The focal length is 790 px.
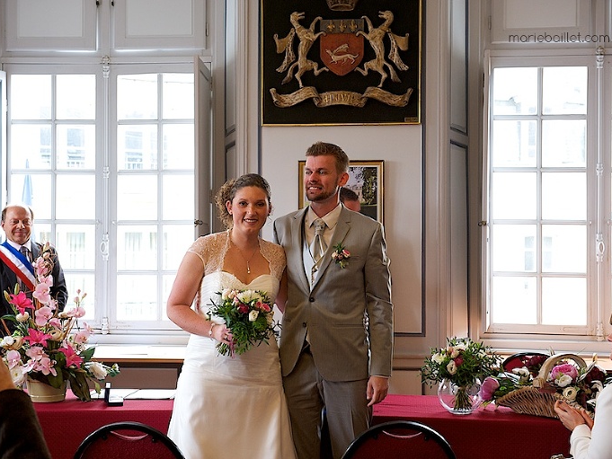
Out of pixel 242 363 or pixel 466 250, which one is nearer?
pixel 242 363

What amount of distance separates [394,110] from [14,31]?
3086mm

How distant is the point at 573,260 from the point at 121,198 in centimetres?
352

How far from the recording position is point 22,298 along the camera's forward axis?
325 cm

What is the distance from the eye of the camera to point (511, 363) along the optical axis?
14.9 ft

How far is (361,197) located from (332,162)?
2.36 meters

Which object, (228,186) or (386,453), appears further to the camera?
(228,186)

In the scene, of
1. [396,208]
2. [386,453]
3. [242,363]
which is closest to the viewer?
[386,453]

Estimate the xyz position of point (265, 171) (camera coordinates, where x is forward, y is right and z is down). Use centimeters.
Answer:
(566, -29, -42)

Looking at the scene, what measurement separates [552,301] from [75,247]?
3722mm

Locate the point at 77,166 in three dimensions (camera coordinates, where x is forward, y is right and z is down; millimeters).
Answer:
(6203, -1808, -498)

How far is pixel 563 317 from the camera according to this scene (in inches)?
238

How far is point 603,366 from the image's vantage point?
5.31 meters

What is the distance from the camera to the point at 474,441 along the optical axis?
10.2ft

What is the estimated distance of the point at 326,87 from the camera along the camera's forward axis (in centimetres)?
566

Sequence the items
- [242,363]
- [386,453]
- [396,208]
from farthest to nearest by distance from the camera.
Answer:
[396,208], [242,363], [386,453]

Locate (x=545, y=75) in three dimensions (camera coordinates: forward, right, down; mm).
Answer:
(6057, 1833, -1181)

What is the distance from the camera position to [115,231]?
20.2ft

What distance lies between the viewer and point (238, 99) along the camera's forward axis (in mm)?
5671

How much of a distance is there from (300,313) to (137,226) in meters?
3.20

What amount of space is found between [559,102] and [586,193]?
0.72m

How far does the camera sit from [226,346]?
2.96 m
